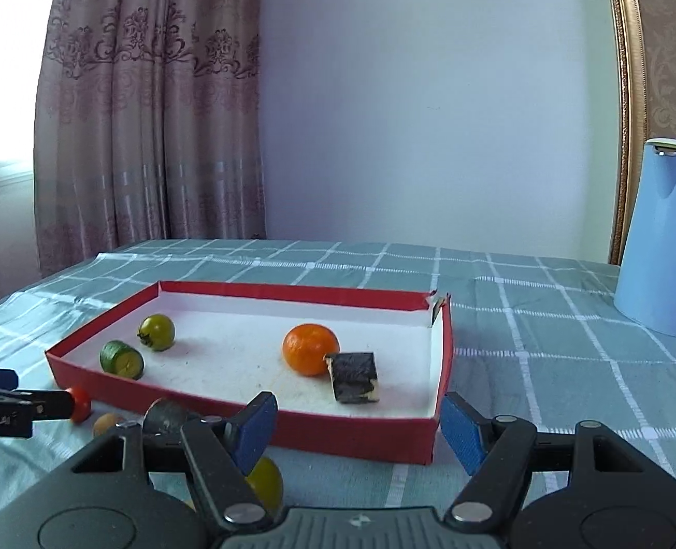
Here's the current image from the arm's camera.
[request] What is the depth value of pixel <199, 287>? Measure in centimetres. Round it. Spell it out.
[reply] Forty-two centimetres.
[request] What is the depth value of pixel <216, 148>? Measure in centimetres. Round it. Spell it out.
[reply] One hundred thirty-one centimetres.
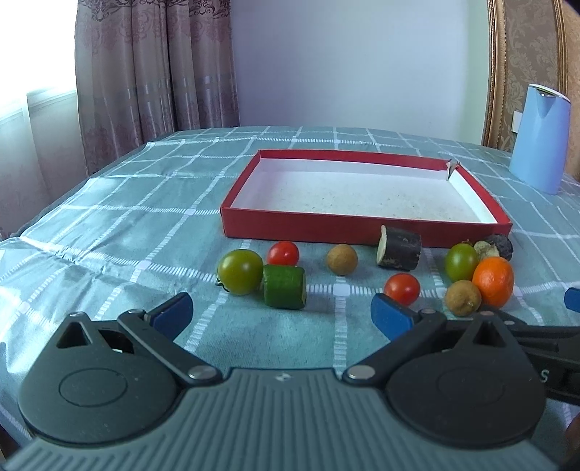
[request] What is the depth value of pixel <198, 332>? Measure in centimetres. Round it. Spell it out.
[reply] Seventeen centimetres.
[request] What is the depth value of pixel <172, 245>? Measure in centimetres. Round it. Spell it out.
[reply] Twenty-six centimetres.
